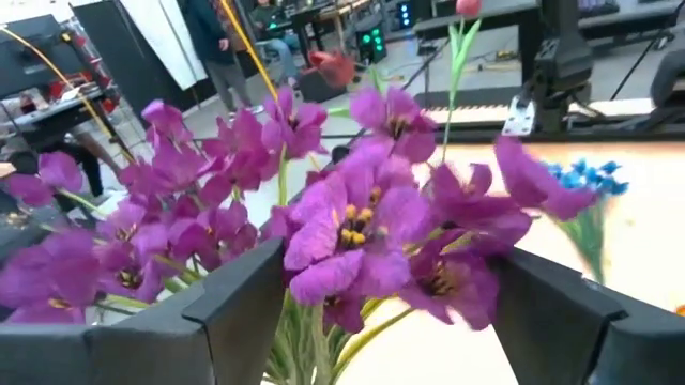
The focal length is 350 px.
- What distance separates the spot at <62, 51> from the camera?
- 2204 millimetres
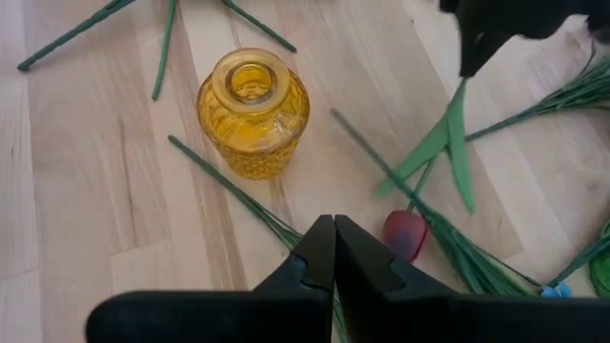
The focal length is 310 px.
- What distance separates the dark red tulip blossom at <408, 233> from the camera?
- 235 millimetres
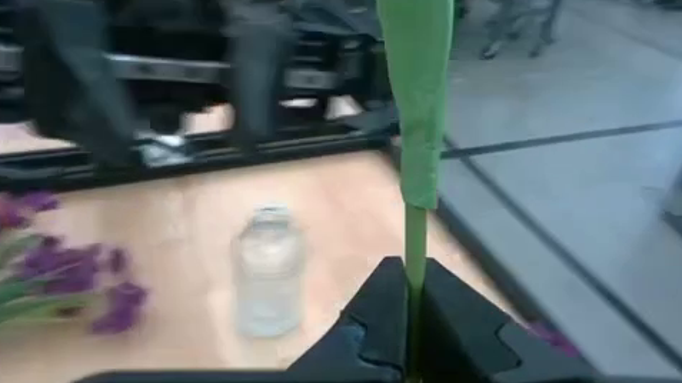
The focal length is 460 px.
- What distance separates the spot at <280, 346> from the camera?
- 434 millimetres
